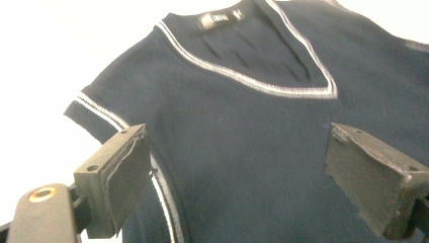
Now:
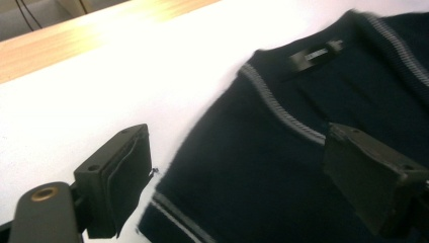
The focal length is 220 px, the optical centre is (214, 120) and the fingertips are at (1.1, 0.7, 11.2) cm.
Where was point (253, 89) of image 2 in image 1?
[167, 42]
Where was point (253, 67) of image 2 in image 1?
[167, 26]
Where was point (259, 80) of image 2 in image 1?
[171, 35]
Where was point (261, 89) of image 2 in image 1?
[174, 42]
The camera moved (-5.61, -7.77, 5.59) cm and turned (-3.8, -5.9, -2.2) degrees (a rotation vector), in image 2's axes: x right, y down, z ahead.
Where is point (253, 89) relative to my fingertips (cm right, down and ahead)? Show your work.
Same point in image 1: (167, 42)
Lens distortion: small
Without the rotation = (167, 42) rotated by (3.8, 5.9, 2.2) degrees = (193, 25)
Disparity in y = 25 - 89 = -64 px
Pixels from centre = 25 - 120 = -95 px
Depth = (focal length * move down - pixels from centre * move ahead) / disparity = (220 * (-7.77) - (-95) * 5.59) / (-64) = (-1709.4 - (-531.05)) / (-64) = -1178.35 / (-64) = 18.4 cm
Right of the camera = (x - centre x) * depth / focal length = (253 - 214) * 18.4 / 220 = 3.3 cm
Down from the camera = (y - centre y) * depth / focal length = (89 - 120) * 18.4 / 220 = -2.6 cm
From the fingertips = (right, down, depth) - fingertips = (3.3, -2.6, 18.4) - (1.1, 0.7, 11.2) = (2.2, -3.3, 7.2) cm
Between the fingers? no
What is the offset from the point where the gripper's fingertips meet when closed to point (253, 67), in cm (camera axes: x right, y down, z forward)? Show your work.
Same point in image 1: (167, 26)
Lens distortion: small
Without the rotation = (167, 26) rotated by (3.8, 5.9, 2.2) degrees = (193, 9)
Disparity in x = 193 - 253 = -60 px
Pixels from centre = 193 - 214 = -21 px
Depth = (focal length * move right - pixels from centre * move ahead) / disparity = (220 * (-5.61) - (-21) * 5.59) / (-60) = (-1234.2 - (-117.39)) / (-60) = -1116.81 / (-60) = 18.6 cm
Right of the camera = (x - centre x) * depth / focal length = (253 - 214) * 18.6 / 220 = 3.3 cm
Down from the camera = (y - centre y) * depth / focal length = (67 - 120) * 18.6 / 220 = -4.5 cm
From the fingertips = (right, down, depth) - fingertips = (3.3, -4.5, 18.6) - (1.1, 0.7, 11.2) = (2.2, -5.2, 7.4) cm
Between the fingers? no
